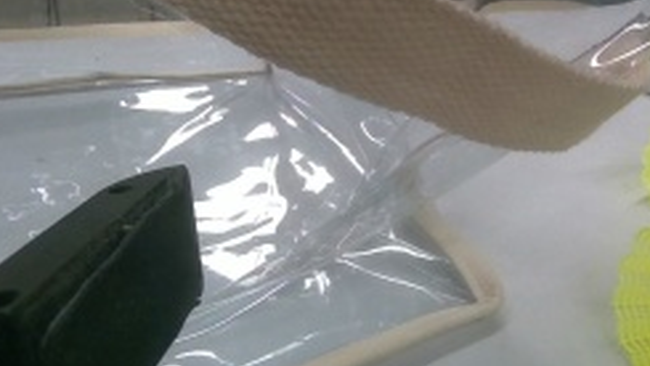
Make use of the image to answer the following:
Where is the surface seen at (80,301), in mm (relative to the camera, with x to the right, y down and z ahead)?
(-26, 12, 67)

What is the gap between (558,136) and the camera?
11.9cm

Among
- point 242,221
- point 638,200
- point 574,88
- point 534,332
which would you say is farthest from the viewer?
point 638,200

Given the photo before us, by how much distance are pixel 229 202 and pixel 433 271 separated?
9.2 cm

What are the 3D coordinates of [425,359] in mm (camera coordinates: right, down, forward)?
(33, 56, 184)

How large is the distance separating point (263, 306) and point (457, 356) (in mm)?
66

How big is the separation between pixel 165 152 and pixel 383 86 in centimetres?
20.2

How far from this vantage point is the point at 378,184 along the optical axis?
264 millimetres

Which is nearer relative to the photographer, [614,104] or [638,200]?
[614,104]

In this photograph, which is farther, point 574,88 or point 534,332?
point 534,332

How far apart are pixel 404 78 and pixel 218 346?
0.387 feet

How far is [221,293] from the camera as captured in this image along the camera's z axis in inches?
8.04

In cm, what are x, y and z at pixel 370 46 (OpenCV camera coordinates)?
(0.7, -2.2, 9.2)

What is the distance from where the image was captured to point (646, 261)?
0.184m

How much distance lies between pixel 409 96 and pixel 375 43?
0.014 m

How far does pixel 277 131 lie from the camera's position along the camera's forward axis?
0.303m

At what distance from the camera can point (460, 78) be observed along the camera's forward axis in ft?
0.326

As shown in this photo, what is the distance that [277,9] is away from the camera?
0.089m

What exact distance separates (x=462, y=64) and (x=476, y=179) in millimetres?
189

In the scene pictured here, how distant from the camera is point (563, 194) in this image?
0.270 m

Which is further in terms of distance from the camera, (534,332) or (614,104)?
(534,332)

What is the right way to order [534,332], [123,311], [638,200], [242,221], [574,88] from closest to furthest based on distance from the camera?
[123,311] < [574,88] < [534,332] < [242,221] < [638,200]

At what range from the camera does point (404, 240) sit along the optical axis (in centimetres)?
22.3
